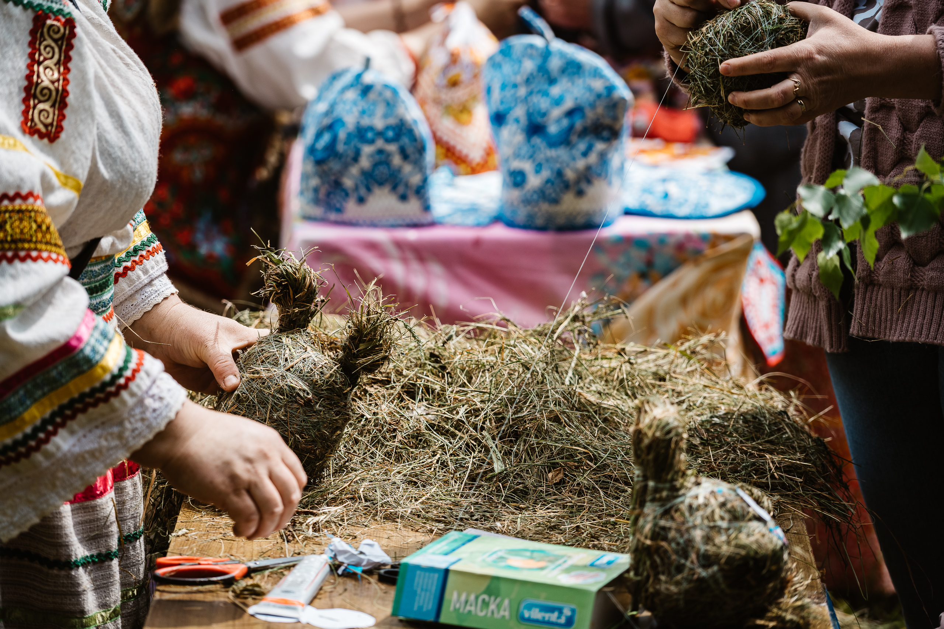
| depth to the scissors at [211, 570] | 109.7 centimeters |
